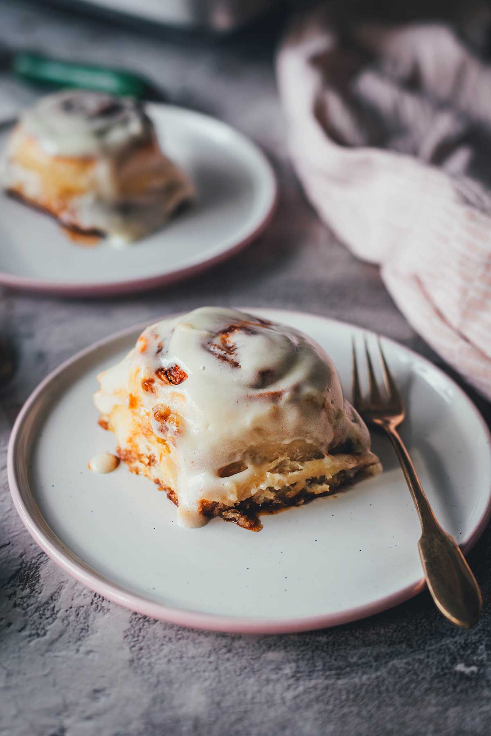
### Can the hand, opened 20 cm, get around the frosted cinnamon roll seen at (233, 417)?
yes

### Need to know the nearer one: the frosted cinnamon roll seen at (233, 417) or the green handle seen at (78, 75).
the frosted cinnamon roll

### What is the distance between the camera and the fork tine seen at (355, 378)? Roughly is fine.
around 44 cm

